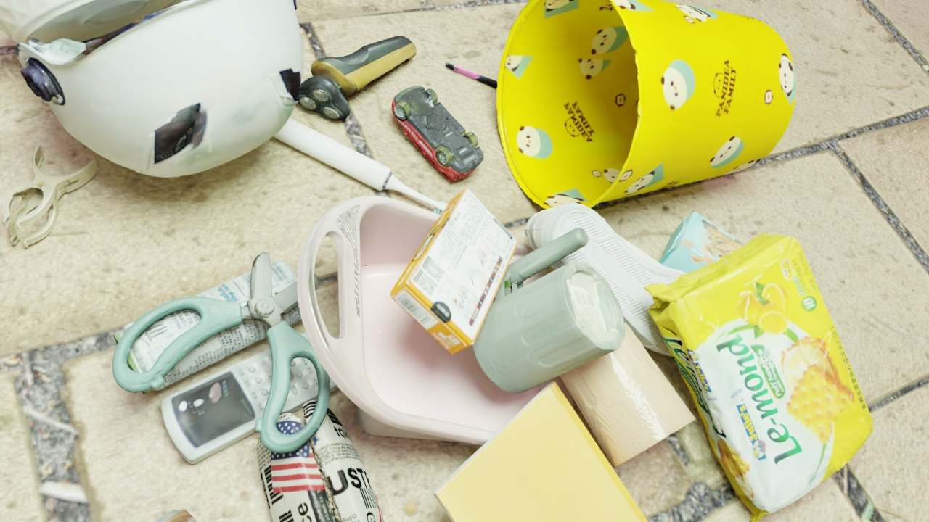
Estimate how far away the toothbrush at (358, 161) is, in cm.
69.5
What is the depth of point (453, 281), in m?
0.566
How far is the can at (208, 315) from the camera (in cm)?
55.6
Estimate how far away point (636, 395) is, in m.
0.576
